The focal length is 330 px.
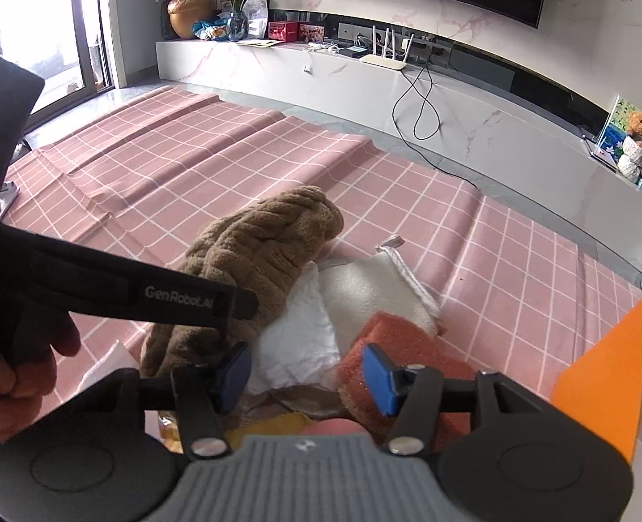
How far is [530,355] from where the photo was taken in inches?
10.10

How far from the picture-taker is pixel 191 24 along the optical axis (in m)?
1.662

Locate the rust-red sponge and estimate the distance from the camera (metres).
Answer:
[397, 340], 0.179 metres

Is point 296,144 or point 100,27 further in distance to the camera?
point 100,27

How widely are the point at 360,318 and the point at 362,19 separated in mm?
1710

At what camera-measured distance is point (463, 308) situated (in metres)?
0.288

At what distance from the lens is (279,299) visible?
0.212 meters

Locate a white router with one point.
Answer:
[382,60]

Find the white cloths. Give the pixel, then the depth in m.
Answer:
(313, 322), 0.218 m

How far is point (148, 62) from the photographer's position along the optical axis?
200.8 centimetres

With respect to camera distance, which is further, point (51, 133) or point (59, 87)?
point (59, 87)

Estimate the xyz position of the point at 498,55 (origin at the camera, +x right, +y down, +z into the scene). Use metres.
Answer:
(0.804, -0.923, 1.143)

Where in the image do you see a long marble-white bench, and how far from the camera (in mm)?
[358, 76], 1344 mm

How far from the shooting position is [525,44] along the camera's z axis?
103.1 cm

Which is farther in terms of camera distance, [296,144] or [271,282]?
[296,144]

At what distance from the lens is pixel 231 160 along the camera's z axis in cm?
42.8

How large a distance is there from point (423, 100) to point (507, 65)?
47.1cm

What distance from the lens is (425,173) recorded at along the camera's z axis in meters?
0.445

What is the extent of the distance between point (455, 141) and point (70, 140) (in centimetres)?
136.0

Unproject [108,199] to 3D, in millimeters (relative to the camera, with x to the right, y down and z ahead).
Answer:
(-263, -78, 352)

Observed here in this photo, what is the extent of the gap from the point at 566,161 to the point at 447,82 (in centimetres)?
59.8
